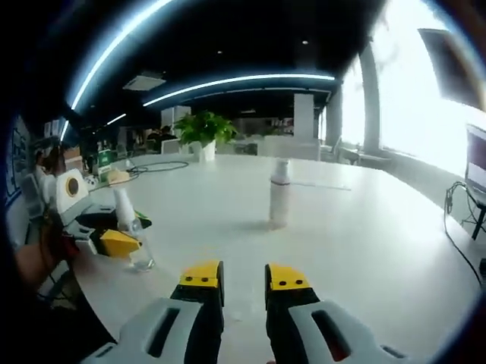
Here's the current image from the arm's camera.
A person stands across from the camera looking straight at it. To that person, is the bottle near 281,180 on the right or left side of the potted plant near 205,128?
left
If a divider were set up midway between the potted plant near 205,128 and the bottle near 281,180, which compartment would the potted plant near 205,128 end up in, from the camera's view: left or right?
left
Suppose a laser rangefinder on the camera measures both. Which reflection returns sooner, the potted plant near 205,128 or the bottle near 281,180?
the bottle
